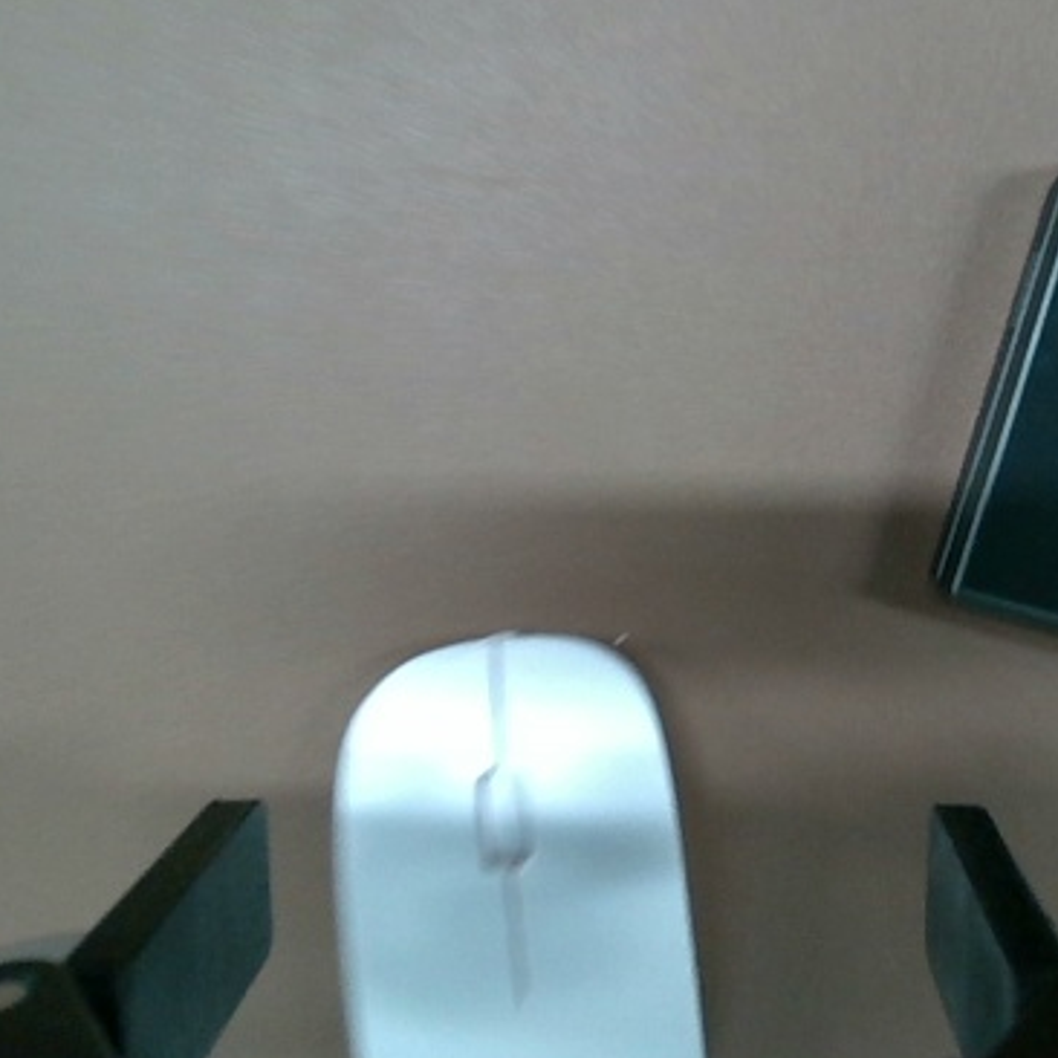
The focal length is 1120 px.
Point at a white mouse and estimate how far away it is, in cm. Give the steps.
Pixel: (510, 880)
Edge pixels: (338, 882), (681, 855)
Size in the image = √((681 - 338)² + (882 - 855)²) = 344 px
True size ≈ 5.9 cm
Distance from the camera = focal length · true size / size in the image = 1120 · 5.9 / 344 = 19.2 cm
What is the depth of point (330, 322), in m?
0.201
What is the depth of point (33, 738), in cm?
20.4
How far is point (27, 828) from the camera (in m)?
0.205
